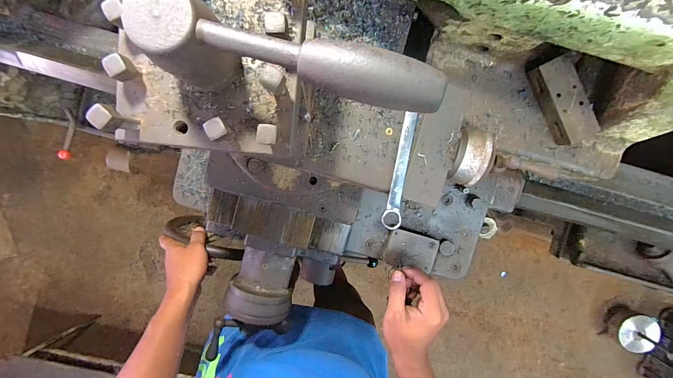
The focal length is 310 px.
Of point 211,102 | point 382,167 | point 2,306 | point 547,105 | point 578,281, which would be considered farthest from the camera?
point 2,306

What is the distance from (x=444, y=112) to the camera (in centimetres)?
35.6

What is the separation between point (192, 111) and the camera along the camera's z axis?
24.7cm

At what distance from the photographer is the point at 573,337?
4.592 ft

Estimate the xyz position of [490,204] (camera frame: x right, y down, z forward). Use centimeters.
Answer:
(24.4, 2.5, 48.9)

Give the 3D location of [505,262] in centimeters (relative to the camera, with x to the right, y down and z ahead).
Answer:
(76.9, 33.3, 139.9)

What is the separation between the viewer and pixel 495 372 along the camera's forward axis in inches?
55.88

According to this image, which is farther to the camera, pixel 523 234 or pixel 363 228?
pixel 523 234

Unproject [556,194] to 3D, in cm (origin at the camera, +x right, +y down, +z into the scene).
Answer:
(38.6, 1.0, 54.2)

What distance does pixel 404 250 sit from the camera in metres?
0.47

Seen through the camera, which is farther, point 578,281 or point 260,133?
point 578,281

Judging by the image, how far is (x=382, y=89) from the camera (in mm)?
161

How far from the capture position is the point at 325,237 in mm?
488

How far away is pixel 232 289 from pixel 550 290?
4.900ft

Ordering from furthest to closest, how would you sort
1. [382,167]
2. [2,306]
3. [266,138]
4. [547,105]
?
[2,306] → [547,105] → [382,167] → [266,138]

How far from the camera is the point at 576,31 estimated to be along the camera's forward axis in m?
0.29

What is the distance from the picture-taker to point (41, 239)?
146.8 centimetres

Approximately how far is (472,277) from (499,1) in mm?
1345

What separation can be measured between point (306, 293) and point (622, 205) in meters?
1.21

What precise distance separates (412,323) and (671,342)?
5.361 ft

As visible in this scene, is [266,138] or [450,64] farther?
[450,64]

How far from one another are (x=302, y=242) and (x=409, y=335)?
7.70 inches

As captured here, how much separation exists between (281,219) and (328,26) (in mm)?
275
